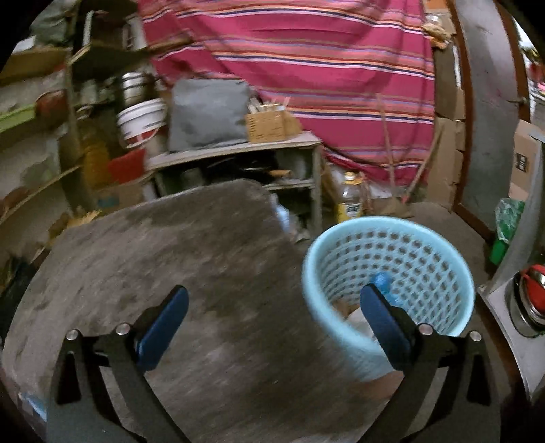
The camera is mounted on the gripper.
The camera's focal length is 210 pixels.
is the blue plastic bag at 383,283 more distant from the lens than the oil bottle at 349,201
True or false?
false
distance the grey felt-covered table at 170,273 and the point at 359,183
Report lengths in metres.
approx 1.009 metres
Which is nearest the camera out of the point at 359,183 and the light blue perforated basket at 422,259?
It looks like the light blue perforated basket at 422,259 is nearer.
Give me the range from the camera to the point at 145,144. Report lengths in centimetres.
Around 92.1 centimetres.
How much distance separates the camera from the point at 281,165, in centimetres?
Somewhere near 99.3 centimetres.
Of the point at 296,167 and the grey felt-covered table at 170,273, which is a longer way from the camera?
The point at 296,167 is more distant.
